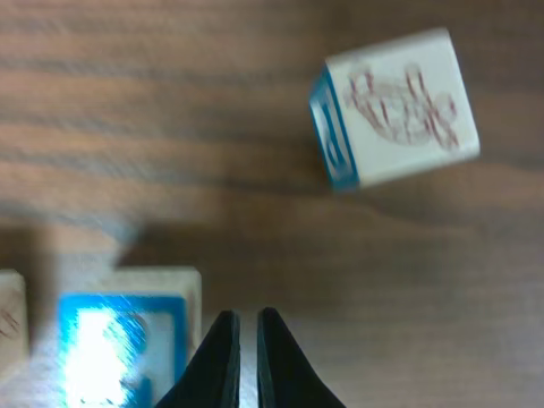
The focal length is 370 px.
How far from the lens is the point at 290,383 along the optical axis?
5.9cm

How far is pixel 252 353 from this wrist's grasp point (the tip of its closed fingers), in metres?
0.025

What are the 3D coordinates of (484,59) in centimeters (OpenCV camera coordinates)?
(6.8, -4.6, 12.2)

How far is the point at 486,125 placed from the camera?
12.2 cm

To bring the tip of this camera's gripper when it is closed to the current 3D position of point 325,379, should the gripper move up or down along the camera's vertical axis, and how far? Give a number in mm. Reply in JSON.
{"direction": "down", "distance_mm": 21}

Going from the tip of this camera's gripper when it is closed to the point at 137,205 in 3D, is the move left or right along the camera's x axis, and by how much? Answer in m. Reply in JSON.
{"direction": "left", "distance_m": 0.035}

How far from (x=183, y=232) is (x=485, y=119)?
10.3 cm

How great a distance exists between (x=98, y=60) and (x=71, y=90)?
1.3 cm

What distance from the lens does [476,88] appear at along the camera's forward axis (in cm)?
12.2

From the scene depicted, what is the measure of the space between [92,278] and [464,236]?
11.8cm

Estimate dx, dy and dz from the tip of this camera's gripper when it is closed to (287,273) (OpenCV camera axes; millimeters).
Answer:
(12, -12, 22)

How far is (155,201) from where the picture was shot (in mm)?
113

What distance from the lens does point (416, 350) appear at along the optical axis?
0.393ft

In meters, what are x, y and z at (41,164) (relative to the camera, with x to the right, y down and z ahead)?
(-0.073, -0.012, 0.111)

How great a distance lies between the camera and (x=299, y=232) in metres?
0.117

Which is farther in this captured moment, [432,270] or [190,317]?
[432,270]

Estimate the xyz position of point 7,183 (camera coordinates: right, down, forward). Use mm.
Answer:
(-84, -7, 110)

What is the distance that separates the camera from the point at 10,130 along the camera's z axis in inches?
4.32

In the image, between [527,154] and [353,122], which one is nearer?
[353,122]

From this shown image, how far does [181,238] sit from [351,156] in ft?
0.190

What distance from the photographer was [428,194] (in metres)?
0.120

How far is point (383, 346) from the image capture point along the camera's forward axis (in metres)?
0.119

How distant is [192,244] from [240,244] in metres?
0.015

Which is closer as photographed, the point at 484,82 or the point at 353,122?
the point at 353,122

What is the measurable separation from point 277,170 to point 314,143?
0.015 m
